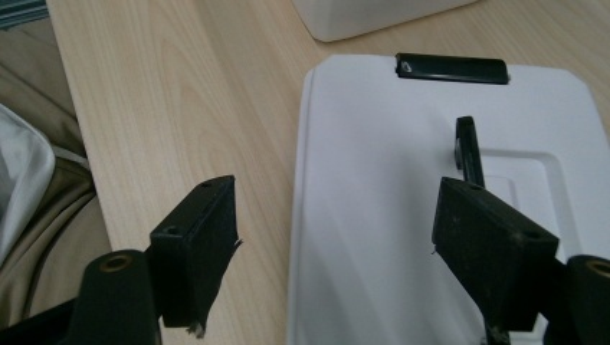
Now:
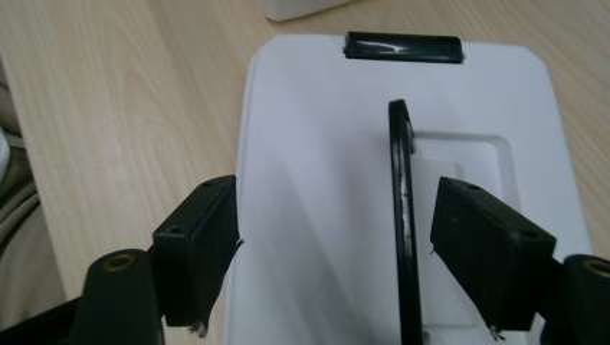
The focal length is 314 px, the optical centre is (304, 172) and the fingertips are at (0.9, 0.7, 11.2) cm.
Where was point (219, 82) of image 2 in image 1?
[271, 98]
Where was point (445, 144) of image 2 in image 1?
[494, 160]
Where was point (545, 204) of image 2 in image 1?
[599, 220]
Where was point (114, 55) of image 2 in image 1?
[170, 71]
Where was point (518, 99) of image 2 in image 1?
[564, 119]
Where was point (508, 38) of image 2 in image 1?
[543, 60]
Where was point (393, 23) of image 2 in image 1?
[434, 46]
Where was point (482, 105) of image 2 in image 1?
[529, 124]
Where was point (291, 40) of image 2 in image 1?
[345, 60]
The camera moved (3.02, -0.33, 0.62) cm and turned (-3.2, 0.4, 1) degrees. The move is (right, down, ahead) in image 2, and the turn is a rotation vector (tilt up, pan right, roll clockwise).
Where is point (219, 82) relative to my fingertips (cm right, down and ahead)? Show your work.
Same point in image 1: (271, 98)
Lens distortion: small
Without the rotation = (271, 98) rotated by (3.2, -0.4, -1) degrees = (267, 80)
Parallax in x = 267 − 219 = 48 px
Pixels from centre = 267 − 304 = -37 px
Depth = (focal length × move right − pixels from centre × move ahead) ÷ parallax = (314 × 3.02 − (-37) × 0.62) ÷ 48 = (948.28 − (-22.94)) ÷ 48 = 971.22 ÷ 48 = 20.2 cm
Right of the camera = (x − centre x) × depth ÷ focal length = (219 − 304) × 20.2 ÷ 314 = -5.5 cm
Down from the camera = (y − centre y) × depth ÷ focal length = (82 − 172) × 20.2 ÷ 314 = -5.8 cm
Offset = (right, down, depth) − fingertips = (-5.5, -5.8, 20.2) − (0.9, 0.7, 11.2) = (-6.4, -6.5, 9.0) cm
Is that point where the fingertips would close? no
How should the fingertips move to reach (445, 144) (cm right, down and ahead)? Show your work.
Same point in image 1: (494, 160)
Lens distortion: small
Without the rotation = (494, 160) rotated by (3.2, -0.4, -1) degrees = (491, 139)
Parallax in x = 491 − 445 = 46 px
Pixels from centre = 491 − 304 = 187 px
Depth = (focal length × move right − pixels from centre × move ahead) ÷ parallax = (314 × 3.02 − 187 × 0.62) ÷ 46 = (948.28 − 115.94) ÷ 46 = 832.34 ÷ 46 = 18.1 cm
Right of the camera = (x − centre x) × depth ÷ focal length = (445 − 304) × 18.1 ÷ 314 = 8.1 cm
Down from the camera = (y − centre y) × depth ÷ focal length = (144 − 172) × 18.1 ÷ 314 = -1.6 cm
Offset = (right, down, depth) − fingertips = (8.1, -1.6, 18.1) − (0.9, 0.7, 11.2) = (7.2, -2.3, 6.9) cm
Is that point where the fingertips would close? no
